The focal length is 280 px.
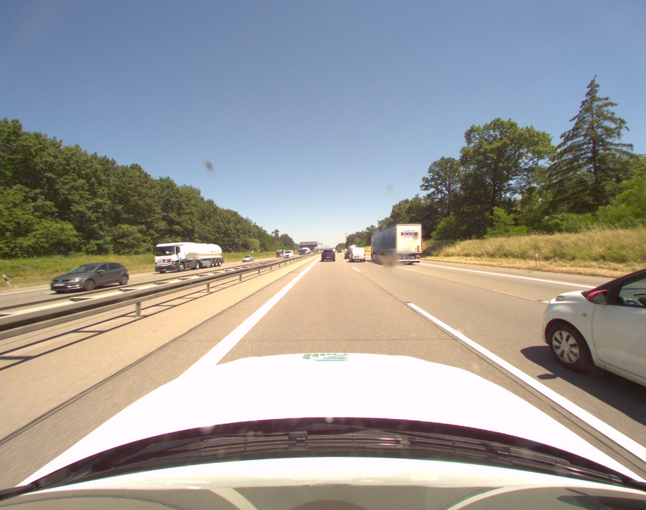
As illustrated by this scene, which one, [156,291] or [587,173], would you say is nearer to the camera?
[156,291]

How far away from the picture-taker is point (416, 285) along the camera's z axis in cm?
1180

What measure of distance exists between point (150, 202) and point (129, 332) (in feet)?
194

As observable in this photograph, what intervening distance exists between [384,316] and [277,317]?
249cm

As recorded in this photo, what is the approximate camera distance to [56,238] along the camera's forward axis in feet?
115

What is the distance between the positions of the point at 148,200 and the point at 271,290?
5700cm

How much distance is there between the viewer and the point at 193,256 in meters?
34.7

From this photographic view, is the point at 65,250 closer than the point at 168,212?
Yes

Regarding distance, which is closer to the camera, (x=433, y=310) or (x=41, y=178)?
(x=433, y=310)

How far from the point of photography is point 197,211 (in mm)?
77304

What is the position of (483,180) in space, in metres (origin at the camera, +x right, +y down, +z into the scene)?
(22.48, -10.29, 38.91)

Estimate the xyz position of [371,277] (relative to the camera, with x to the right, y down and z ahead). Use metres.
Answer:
(2.70, 1.25, 15.73)

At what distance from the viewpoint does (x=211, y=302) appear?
28.5 ft

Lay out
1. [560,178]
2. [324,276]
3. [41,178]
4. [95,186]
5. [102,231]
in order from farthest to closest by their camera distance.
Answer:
1. [102,231]
2. [95,186]
3. [41,178]
4. [560,178]
5. [324,276]

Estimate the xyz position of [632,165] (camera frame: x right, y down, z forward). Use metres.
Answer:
(30.82, -8.75, 27.69)

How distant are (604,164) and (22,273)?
163ft

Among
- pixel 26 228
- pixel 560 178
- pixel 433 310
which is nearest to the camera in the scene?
pixel 433 310

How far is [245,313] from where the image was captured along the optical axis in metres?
7.00

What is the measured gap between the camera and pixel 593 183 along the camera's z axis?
25015 millimetres

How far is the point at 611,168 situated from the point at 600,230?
10.8 meters

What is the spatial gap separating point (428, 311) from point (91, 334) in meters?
7.13

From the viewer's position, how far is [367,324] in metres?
5.77

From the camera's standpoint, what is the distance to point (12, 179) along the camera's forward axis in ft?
118
